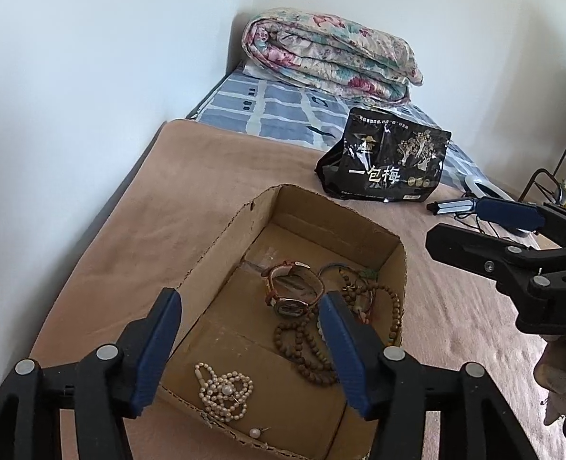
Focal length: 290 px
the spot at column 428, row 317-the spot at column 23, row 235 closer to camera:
The spot at column 23, row 235
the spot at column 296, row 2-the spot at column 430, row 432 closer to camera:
The spot at column 430, row 432
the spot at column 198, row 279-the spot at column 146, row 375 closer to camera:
The spot at column 146, row 375
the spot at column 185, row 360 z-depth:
22 cm
